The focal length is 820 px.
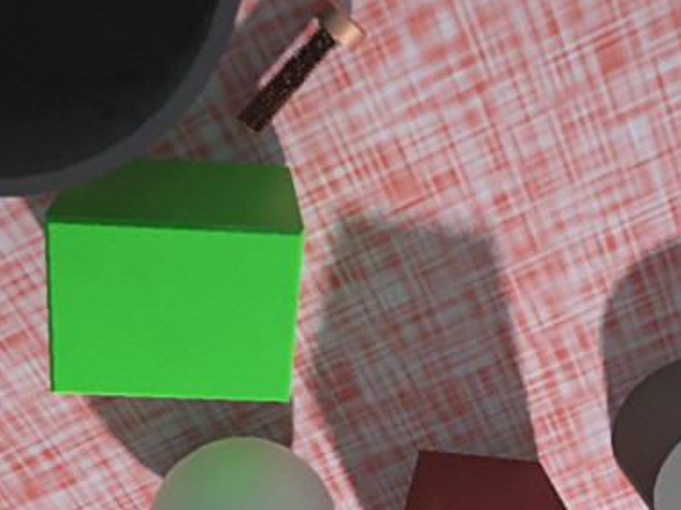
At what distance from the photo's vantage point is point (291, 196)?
0.647 feet

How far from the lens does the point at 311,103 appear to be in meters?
0.22

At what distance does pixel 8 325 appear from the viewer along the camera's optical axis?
0.757ft

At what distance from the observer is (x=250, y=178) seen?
20.8 centimetres

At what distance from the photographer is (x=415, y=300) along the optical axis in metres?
0.24

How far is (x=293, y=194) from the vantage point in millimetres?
199

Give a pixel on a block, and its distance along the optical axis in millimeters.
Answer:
(175, 281), 176 millimeters

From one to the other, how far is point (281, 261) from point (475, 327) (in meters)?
0.09

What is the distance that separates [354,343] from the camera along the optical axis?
0.25 m

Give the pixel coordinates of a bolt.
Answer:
(304, 63)

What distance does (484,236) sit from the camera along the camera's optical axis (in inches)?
9.40

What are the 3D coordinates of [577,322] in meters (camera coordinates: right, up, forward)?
(0.071, -0.020, 0.253)

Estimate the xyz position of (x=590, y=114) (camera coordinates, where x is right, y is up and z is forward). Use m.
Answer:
(0.067, 0.038, 0.229)
